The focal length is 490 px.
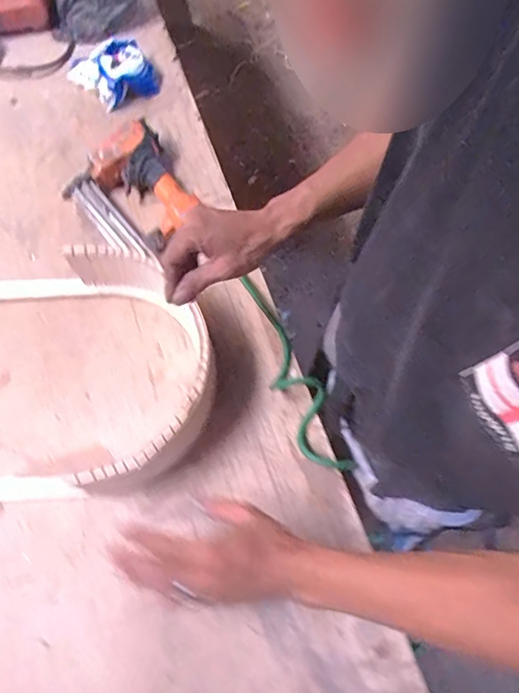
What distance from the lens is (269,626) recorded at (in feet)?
1.850

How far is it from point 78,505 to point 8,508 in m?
0.090

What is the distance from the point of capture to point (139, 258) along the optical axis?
0.631 metres

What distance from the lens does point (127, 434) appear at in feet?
2.130

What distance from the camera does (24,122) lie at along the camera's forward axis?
2.739 feet

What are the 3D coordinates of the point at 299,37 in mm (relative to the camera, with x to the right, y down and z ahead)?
(162, -1237, 1977)

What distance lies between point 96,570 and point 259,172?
1.529 metres

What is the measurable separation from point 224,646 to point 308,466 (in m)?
0.221

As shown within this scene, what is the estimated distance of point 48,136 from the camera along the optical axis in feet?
2.718

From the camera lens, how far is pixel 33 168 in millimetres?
799

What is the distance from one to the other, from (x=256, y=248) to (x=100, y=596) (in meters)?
0.431

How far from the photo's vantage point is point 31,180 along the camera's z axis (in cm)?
79.5

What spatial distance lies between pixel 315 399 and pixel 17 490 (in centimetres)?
38.7

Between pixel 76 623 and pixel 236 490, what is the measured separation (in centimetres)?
23.1

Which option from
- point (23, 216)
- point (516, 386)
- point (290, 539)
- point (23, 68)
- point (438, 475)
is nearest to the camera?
point (516, 386)

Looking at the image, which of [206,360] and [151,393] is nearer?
[206,360]

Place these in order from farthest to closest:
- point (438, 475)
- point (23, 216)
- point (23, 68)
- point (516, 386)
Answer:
point (23, 68), point (23, 216), point (438, 475), point (516, 386)

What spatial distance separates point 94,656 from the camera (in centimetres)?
54.3

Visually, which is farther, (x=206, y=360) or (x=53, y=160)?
(x=53, y=160)

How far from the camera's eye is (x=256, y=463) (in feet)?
2.024

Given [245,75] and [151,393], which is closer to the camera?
[151,393]

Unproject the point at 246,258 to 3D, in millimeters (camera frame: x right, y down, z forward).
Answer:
(-13, -89, 501)

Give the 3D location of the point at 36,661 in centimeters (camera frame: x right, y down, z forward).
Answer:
(-24.9, 35.1, 55.0)
